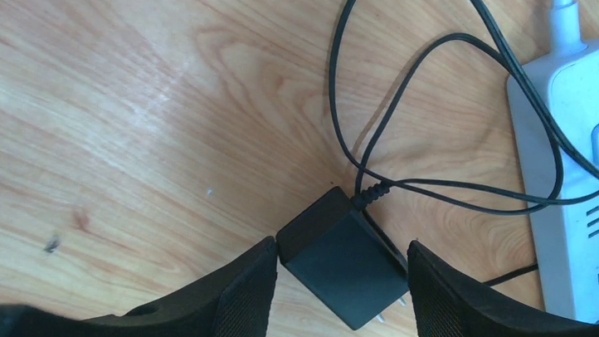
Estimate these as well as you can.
Keeping the white power strip at (588, 78) visible while masking the black plug at (337, 256), from which side of the image should a card slide in: left or right? -> Left.
In image coordinates where y increases downward, which object has the bigger y value: the black plug at (337, 256) or the white power strip at (588, 78)? -> The black plug.
Which side of the black plug at (337, 256), left or right as the camera sees it, would you poke so that it slides farther from the white power strip at (588, 78)? -> Right.
A scan reads the image's pixels row by row starting from the bottom. Which does it reach first, the white power strip at (588, 78) or the black plug at (337, 256)? -> The black plug.
